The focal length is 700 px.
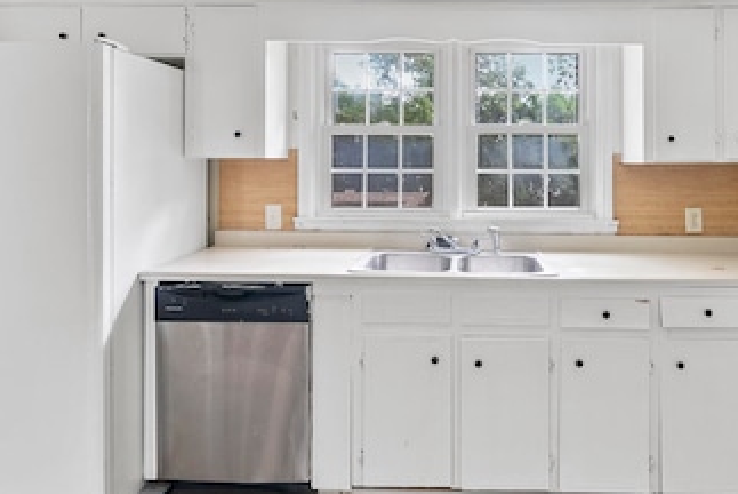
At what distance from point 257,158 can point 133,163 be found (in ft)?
2.41

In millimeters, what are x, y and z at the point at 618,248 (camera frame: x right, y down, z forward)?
(1258, 4, 3439)

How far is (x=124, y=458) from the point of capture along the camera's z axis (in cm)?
297

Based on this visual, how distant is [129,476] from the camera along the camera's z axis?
3007 mm

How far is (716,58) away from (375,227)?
6.02 ft

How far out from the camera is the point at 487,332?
2861 millimetres

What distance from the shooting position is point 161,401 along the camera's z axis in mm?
3093

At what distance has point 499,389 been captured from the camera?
2.87 meters

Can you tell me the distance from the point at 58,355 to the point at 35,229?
18.3 inches

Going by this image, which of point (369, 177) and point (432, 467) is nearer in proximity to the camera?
point (432, 467)

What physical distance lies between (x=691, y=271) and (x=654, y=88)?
2.84ft

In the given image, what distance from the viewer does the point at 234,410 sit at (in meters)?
3.04

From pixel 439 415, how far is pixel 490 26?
5.73 feet

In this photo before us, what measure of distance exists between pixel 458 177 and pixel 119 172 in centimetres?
160

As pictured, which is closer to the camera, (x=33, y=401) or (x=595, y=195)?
(x=33, y=401)

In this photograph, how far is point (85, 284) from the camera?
273 cm

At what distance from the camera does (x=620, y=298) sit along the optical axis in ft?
9.09

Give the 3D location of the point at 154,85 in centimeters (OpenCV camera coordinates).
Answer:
(-91, -70, 310)

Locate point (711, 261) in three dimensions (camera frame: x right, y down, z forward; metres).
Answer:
(1.59, 0.07, 3.12)

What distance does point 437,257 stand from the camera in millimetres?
3442

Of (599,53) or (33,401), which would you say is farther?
(599,53)
